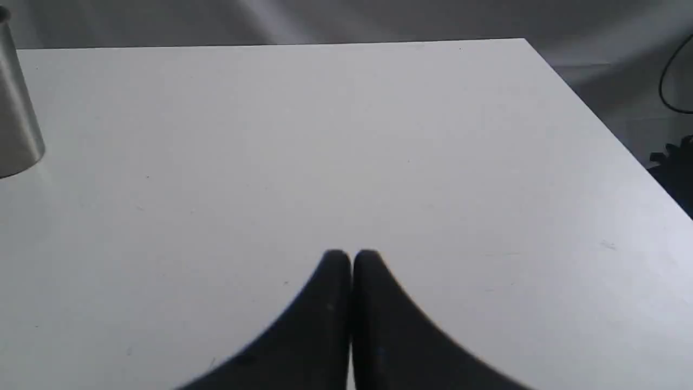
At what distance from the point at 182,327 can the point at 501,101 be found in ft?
1.422

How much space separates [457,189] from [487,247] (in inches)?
2.88

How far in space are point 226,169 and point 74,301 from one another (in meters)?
0.165

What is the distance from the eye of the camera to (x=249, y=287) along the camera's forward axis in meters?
0.328

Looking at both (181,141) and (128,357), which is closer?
(128,357)

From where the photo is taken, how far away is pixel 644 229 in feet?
1.321

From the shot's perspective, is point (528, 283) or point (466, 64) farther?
point (466, 64)

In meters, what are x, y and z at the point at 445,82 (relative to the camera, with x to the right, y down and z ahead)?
(0.123, -0.125, 0.603)

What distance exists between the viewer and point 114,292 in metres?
0.319

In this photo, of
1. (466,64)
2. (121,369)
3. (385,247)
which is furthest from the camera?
(466,64)

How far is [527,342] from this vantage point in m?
0.307

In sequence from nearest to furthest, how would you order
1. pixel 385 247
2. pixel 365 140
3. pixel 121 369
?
pixel 121 369 → pixel 385 247 → pixel 365 140

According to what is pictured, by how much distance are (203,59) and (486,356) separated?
1.611 feet

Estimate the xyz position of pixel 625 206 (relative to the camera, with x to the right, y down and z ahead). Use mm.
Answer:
(243, 20, 426)

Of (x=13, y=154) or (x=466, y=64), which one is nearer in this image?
(x=13, y=154)

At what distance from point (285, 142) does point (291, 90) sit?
0.112 meters

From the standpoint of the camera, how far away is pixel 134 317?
0.306 meters

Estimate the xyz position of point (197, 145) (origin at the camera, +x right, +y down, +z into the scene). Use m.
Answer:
(-0.142, -0.036, 0.461)

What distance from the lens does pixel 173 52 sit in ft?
2.063

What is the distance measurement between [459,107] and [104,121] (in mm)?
377

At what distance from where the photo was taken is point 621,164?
48.0 centimetres

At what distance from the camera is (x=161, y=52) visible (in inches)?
24.66

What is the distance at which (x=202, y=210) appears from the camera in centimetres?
38.8
